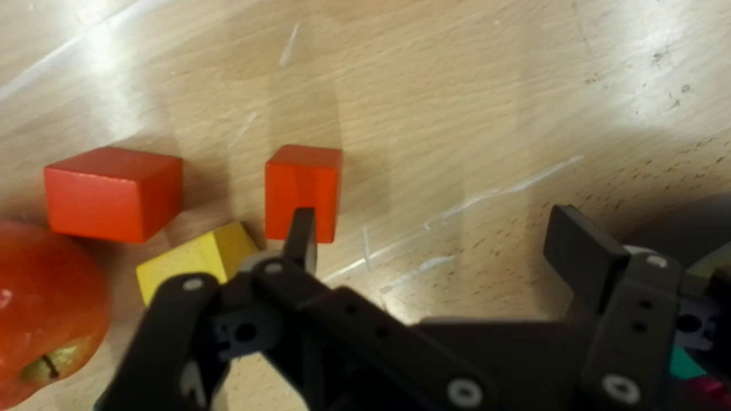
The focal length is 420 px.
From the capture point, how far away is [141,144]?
19.0cm

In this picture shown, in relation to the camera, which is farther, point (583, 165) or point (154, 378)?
point (583, 165)

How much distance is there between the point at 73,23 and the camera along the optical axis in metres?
0.172

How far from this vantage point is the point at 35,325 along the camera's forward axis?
15.8cm

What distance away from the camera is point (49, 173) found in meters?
0.156

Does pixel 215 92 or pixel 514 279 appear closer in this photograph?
pixel 215 92

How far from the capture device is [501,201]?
19.7cm

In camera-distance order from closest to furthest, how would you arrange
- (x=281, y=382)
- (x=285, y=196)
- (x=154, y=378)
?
(x=154, y=378)
(x=285, y=196)
(x=281, y=382)

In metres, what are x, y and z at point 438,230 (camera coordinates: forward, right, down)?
(0.202, 0.034, 0.011)

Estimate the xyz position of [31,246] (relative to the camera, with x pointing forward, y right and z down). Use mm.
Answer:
(165, -132, 15)

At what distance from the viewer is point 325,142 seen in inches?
7.42

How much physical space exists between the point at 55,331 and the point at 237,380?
0.099 metres

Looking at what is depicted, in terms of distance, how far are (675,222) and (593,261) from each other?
6.1cm

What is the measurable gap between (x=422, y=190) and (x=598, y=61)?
0.090m

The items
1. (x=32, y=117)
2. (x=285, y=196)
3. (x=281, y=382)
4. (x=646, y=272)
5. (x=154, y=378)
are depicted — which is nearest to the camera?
(x=154, y=378)

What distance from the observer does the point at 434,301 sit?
0.710 feet

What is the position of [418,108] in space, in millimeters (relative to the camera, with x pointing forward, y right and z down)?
(183, 22, -43)

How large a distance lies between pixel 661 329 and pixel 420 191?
0.121m

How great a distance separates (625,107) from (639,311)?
4.94 inches

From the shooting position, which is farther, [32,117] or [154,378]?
[32,117]

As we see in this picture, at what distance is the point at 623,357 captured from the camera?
73mm

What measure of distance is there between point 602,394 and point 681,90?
167mm

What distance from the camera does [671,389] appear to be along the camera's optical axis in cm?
7.6
